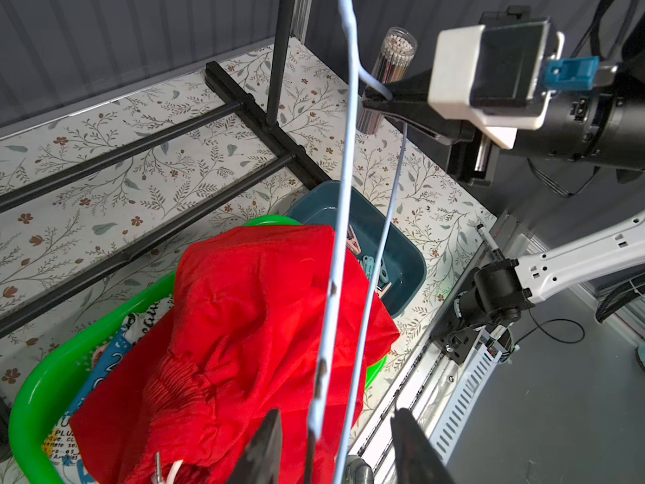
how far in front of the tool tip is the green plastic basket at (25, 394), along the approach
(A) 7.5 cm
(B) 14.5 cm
(B)
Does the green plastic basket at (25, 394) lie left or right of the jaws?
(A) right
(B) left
(B)
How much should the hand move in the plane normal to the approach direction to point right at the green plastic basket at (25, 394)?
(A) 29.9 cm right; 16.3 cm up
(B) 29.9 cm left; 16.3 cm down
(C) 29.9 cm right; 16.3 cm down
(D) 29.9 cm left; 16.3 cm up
(B)
